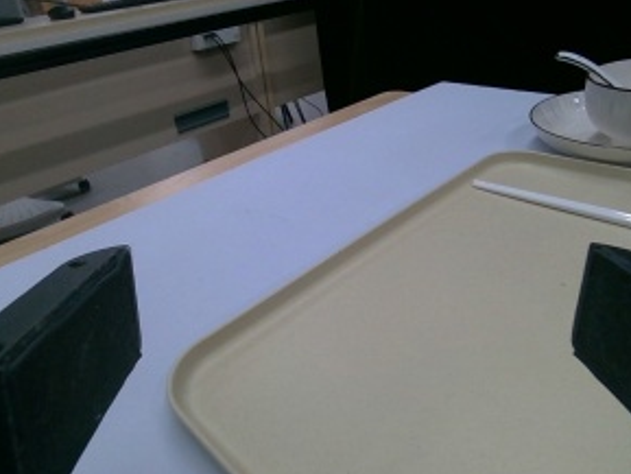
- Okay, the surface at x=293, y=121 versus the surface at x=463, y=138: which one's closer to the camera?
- the surface at x=463, y=138
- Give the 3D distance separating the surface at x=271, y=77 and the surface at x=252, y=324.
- roughly 1.471 metres
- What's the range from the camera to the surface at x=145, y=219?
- roughly 0.432 metres
